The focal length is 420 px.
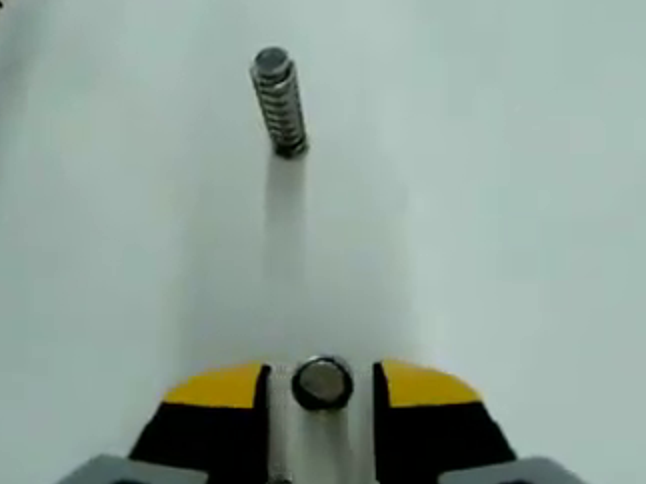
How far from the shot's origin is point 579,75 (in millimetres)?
185

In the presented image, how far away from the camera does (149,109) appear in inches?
7.47

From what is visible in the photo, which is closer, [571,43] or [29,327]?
[29,327]

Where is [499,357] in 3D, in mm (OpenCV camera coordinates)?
(68, 47, 152)

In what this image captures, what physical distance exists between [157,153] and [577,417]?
220 millimetres

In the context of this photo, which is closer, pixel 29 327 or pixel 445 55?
pixel 29 327

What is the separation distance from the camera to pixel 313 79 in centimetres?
19.0

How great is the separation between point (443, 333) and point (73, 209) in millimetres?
174

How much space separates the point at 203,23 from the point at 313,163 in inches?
4.37

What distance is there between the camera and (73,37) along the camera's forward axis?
0.210m

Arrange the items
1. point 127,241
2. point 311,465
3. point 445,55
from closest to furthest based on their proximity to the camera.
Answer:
1. point 311,465
2. point 127,241
3. point 445,55

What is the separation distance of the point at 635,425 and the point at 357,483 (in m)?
0.124

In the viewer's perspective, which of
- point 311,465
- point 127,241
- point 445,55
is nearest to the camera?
point 311,465

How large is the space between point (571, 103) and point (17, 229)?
0.960 feet

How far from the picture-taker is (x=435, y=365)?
154 mm

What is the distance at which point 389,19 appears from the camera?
0.200 meters

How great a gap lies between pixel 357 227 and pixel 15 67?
9.69 inches

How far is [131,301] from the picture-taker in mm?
164

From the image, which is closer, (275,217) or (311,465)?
(311,465)

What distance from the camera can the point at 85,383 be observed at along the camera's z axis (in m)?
0.154

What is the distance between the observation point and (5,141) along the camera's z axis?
0.190 meters

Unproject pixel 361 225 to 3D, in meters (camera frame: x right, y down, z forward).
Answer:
(0.015, -0.007, 0.169)

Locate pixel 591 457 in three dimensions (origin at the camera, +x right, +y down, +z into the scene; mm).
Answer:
(111, 98, 136)
